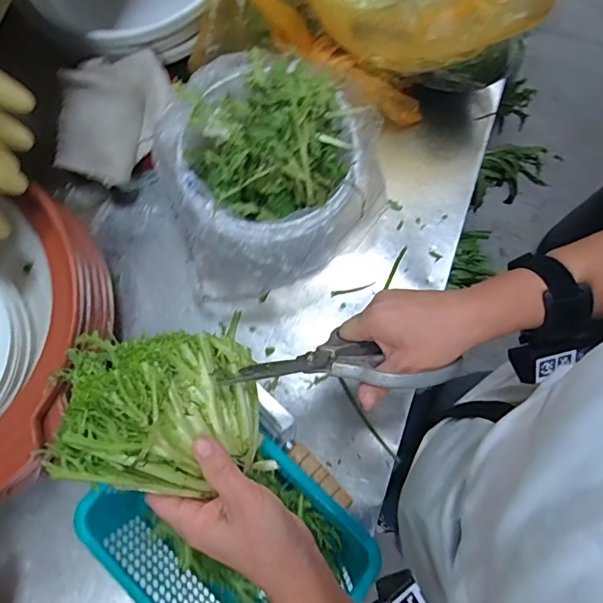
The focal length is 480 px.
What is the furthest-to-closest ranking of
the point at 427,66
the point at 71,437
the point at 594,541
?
the point at 427,66 > the point at 71,437 > the point at 594,541

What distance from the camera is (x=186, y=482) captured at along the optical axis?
0.340m

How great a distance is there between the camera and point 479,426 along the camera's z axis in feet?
1.440

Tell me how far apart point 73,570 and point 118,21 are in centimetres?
75.6

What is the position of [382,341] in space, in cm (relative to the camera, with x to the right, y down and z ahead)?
(6.5, 3.2, 38.7)

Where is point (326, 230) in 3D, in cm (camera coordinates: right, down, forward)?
(2.6, -7.6, 51.3)

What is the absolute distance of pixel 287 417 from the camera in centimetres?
62.8

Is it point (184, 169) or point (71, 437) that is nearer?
point (71, 437)

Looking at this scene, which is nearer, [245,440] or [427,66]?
[245,440]

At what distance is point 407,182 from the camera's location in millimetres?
682

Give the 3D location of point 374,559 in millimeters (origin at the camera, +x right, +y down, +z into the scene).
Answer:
(76, 268, 500)

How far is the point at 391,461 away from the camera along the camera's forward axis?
1.988ft

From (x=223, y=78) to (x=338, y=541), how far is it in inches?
21.98

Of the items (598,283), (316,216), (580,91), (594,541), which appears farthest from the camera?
(580,91)

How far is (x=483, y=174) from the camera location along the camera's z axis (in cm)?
102.8

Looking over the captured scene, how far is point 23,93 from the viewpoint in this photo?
45.9cm

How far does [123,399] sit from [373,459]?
1.268 ft

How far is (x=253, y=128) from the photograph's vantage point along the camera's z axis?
19.67 inches

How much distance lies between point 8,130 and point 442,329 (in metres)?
0.438

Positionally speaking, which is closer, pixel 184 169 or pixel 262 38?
pixel 184 169

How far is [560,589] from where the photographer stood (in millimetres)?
229

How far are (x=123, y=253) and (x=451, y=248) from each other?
46.9 centimetres

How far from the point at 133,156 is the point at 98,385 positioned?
1.332 ft
